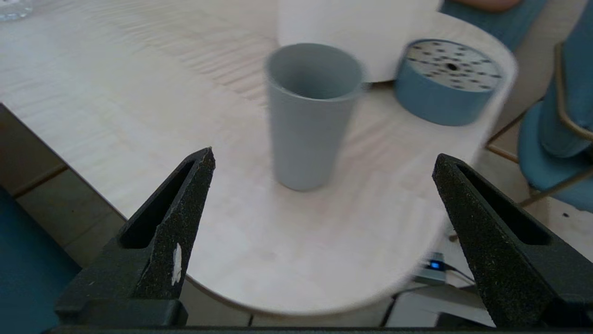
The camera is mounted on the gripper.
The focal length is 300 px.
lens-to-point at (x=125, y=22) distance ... 50.7 centimeters
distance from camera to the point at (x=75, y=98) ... 36.7 centimeters
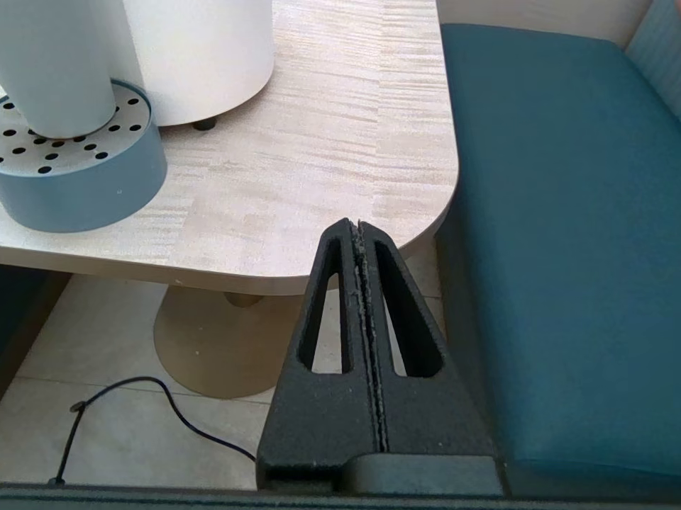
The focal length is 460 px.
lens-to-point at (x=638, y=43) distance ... 121.7 centimeters
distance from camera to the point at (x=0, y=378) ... 91.6 centimeters
